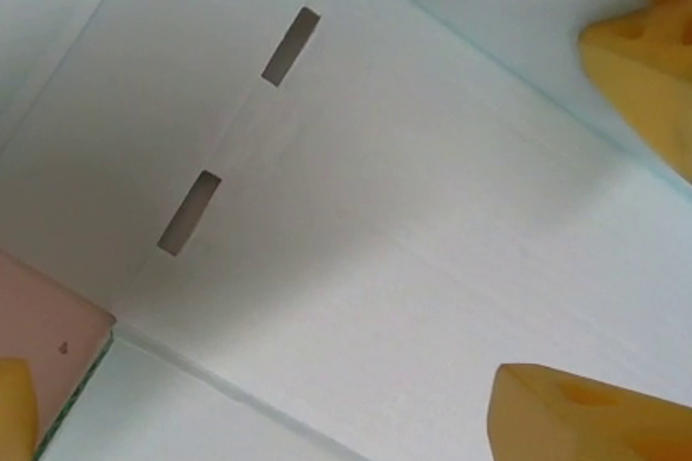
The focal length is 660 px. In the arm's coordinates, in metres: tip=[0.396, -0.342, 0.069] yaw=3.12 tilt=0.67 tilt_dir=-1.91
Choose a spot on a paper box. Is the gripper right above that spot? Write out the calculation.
Paper box: pixel (253, 86)
Where the gripper would land: (199, 346)
Gap right in the picture ~ 0.012 m
Gap up in the picture ~ 0.060 m
Picture right, in the arm's axes = (cos(yaw), sin(yaw)) = (cos(3.12), sin(3.12)) = (-1.000, 0.022)
Picture up, in the arm's axes = (-sin(yaw), cos(yaw)) = (-0.022, -1.000)
Move = gap right * picture right + gap up * picture up = 0.012 * (-1.000, 0.022) + 0.060 * (-0.022, -1.000) = (-0.013, -0.060) m
Target = tip + move = (0.396, -0.342) + (-0.013, -0.060) = (0.383, -0.402) m
Distance to move = sqrt((-0.013)**2 + (-0.060)**2) = 0.061 m
Lined up (within 0.02 m)? 0.061 >= 0.02, so no
